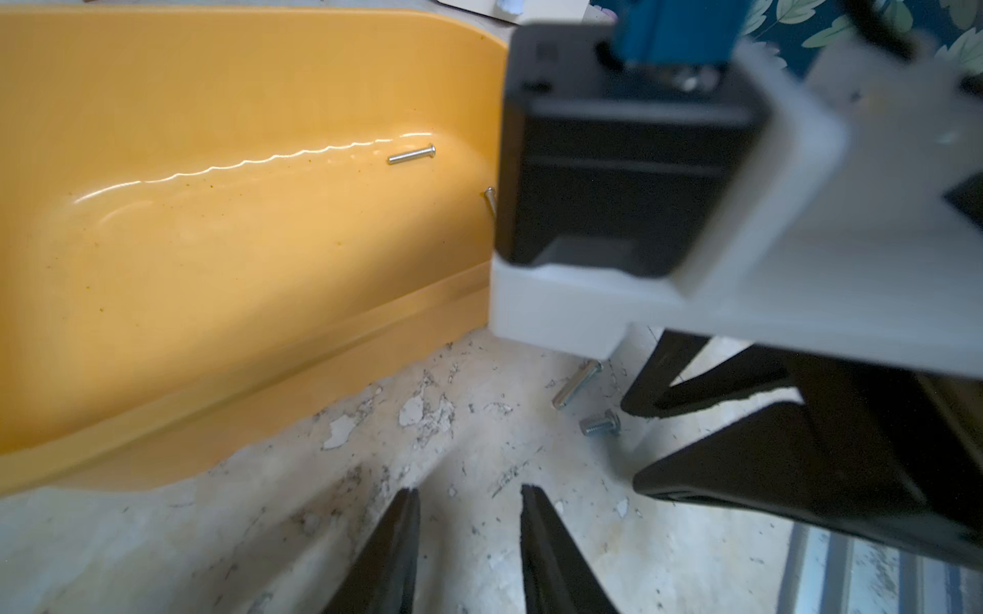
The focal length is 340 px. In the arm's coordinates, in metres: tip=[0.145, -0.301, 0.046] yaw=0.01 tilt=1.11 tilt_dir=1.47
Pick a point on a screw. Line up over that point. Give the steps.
Screw: at (595, 425)
Spot straight below the gripper: (454, 519)
Offset right in the picture ≈ 0.064 m
Offset up in the picture ≈ 0.036 m
Picture right, in the arm's axes = (cos(yaw), sin(yaw)) = (cos(0.01), sin(0.01)) = (1.000, 0.010)
Picture up, in the arm's axes = (-sin(yaw), cos(yaw)) = (-0.010, 1.000)
Move = offset right × picture right + offset up × picture up = 0.064 × (1.000, 0.010) + 0.036 × (-0.010, 1.000) = (0.064, 0.037) m
New position = tip + move = (0.145, -0.301) + (0.064, 0.037) = (0.209, -0.264) m
Distance to move = √(0.064² + 0.037²) = 0.074 m
Lined up before moving (within 0.02 m)? 0.074 ≥ 0.02, so no
